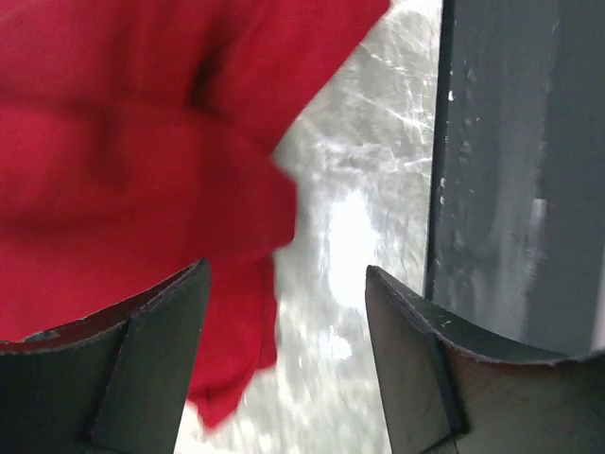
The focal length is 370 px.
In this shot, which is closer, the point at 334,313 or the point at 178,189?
the point at 178,189

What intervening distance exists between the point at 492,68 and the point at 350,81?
0.286ft

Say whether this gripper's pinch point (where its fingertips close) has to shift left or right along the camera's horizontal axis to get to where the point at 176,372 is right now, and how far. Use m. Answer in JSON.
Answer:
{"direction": "left", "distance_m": 0.032}

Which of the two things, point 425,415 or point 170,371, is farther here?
point 170,371

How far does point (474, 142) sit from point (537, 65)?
5.8 centimetres

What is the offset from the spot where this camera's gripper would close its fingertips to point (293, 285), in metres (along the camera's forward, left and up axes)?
(0.086, -0.001, -0.018)

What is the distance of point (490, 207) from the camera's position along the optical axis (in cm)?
23.3

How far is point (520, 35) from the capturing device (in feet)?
0.720

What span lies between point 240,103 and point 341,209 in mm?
86

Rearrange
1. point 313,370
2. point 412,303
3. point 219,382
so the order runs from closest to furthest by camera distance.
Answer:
1. point 412,303
2. point 219,382
3. point 313,370

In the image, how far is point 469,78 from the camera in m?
0.223

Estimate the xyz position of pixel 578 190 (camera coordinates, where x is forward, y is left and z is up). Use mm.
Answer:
(234, -177, 25)

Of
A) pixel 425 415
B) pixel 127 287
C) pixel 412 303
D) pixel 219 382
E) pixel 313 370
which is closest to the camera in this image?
pixel 425 415

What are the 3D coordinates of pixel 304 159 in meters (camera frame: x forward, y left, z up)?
(0.224, -0.002, 0.042)

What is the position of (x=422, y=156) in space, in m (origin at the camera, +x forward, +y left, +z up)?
(0.230, -0.075, 0.045)

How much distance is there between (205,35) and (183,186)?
81 mm

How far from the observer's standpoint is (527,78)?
0.223 meters

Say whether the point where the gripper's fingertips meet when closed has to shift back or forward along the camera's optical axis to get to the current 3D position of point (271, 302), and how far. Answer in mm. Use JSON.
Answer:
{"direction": "forward", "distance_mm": 82}

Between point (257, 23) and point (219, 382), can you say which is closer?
point (257, 23)

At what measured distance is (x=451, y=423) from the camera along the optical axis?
0.065m

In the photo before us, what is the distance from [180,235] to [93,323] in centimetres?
11.5

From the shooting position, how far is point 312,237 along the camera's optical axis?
0.232 metres

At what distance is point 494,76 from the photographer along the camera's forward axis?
223mm

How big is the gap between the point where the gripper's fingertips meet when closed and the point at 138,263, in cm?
8.6

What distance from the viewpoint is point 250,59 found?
201 mm

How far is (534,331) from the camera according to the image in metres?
0.247

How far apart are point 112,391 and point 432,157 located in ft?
0.693
